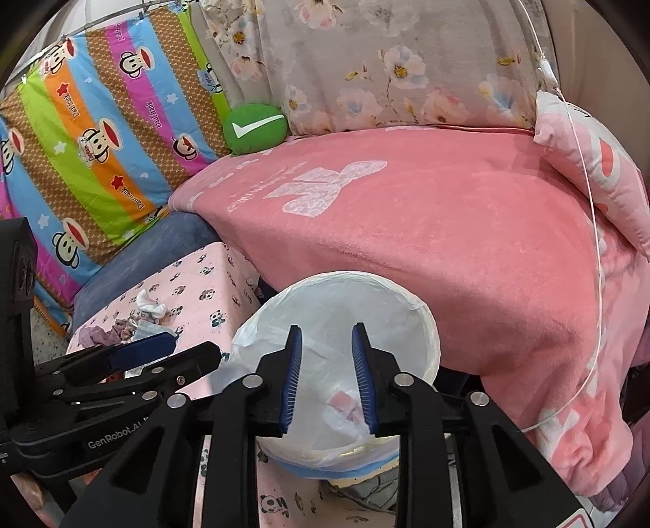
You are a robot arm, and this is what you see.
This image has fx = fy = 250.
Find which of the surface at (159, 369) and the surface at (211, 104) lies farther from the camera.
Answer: The surface at (211, 104) is further away.
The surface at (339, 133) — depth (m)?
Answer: 0.96 metres, roughly.
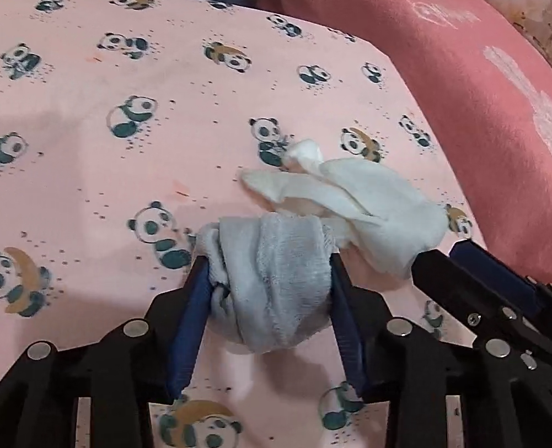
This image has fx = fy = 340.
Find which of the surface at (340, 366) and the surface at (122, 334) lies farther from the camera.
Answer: The surface at (340, 366) is further away.
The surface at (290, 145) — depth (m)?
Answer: 0.20 metres, roughly.
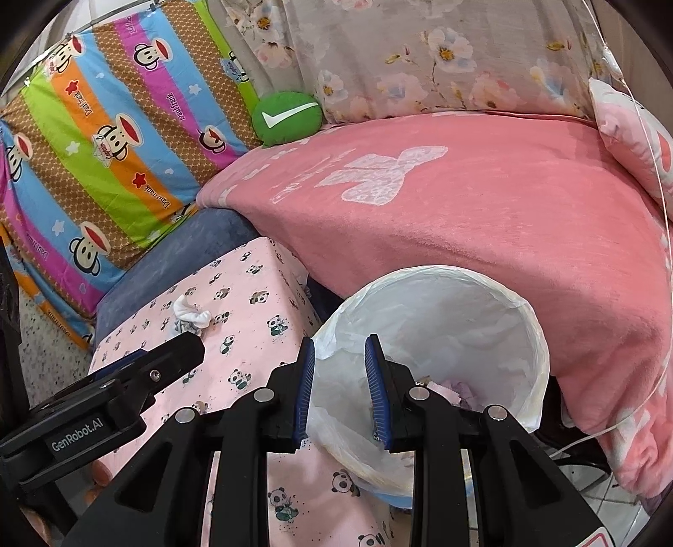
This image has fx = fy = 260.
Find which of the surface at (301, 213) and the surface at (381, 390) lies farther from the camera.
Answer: The surface at (301, 213) is further away.
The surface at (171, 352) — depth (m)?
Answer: 0.10 metres, roughly.
